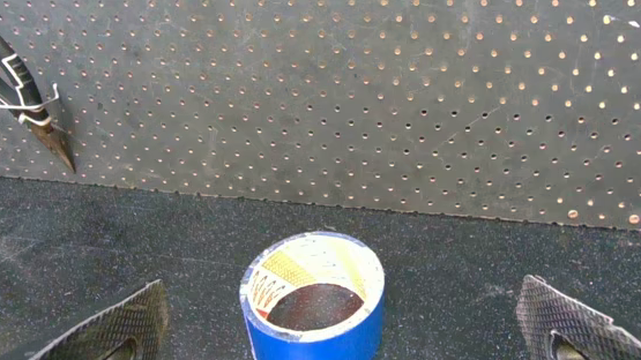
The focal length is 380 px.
Which sideways direction should the gripper take to stay clear of the tape roll at column 313, row 279?
Right.
Based on the image, should the gripper go left or right to retreat from the dark pegboard at column 485, row 89?
Left.
relative to the dark pegboard at column 485, row 89, is the tape roll at column 313, row 279 down or up in the photo
Down.
Moving 30 centimetres along the pointing direction, do the gripper's fingertips overshoot the dark pegboard at column 485, row 89? (yes/no)
Yes.
